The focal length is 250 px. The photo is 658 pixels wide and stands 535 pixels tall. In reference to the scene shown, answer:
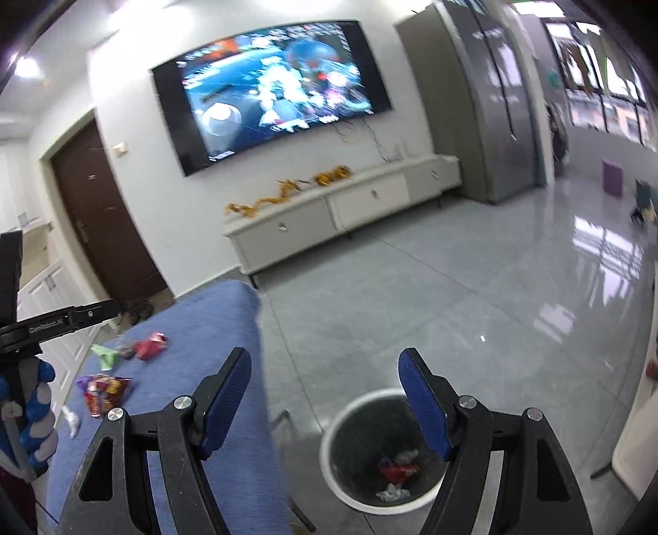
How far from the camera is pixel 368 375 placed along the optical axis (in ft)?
2.66

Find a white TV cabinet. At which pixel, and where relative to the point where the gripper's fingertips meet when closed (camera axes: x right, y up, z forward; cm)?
(341,214), offset (10.8, 49.5, 143.1)

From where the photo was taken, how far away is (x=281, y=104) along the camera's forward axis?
1.29m

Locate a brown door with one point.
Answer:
(103, 218)

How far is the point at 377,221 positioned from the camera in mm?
1897

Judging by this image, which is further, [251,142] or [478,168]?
[478,168]

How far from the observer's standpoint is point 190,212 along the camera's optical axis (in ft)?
4.82

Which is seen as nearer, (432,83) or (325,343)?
(325,343)

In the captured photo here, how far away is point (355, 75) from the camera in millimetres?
1324

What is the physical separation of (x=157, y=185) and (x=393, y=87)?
6.286 ft

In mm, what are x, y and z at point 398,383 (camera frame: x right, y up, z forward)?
(235, -308, 745)

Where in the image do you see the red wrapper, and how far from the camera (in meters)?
[150,345], 0.413 meters

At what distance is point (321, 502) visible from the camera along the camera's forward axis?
0.48 meters

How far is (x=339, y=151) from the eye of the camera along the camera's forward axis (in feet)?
5.37

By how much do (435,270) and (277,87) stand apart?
1.47m

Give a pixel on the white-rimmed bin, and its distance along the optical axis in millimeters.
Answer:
(337, 436), 418 millimeters

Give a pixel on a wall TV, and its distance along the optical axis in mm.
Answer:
(276,91), 1237 mm

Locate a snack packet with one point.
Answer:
(107, 391)

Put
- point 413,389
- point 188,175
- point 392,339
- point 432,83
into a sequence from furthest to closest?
point 432,83
point 188,175
point 392,339
point 413,389

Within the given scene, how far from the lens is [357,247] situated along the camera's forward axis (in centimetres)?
164.3

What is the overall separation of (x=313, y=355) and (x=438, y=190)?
61.96 inches

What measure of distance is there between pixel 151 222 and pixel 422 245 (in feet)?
5.85

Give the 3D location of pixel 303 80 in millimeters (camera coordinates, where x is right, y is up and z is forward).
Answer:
(-141, 1360, 1252)
